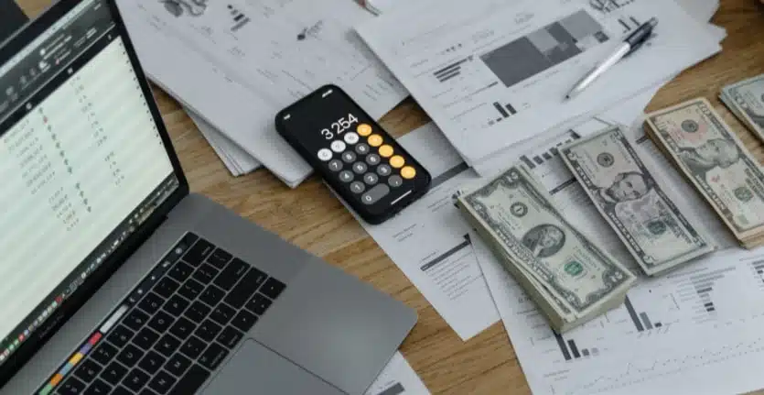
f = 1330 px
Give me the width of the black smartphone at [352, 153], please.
6.8cm.
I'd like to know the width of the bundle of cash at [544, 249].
6.5cm.
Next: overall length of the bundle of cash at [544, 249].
14.6cm.
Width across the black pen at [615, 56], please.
0.9cm.
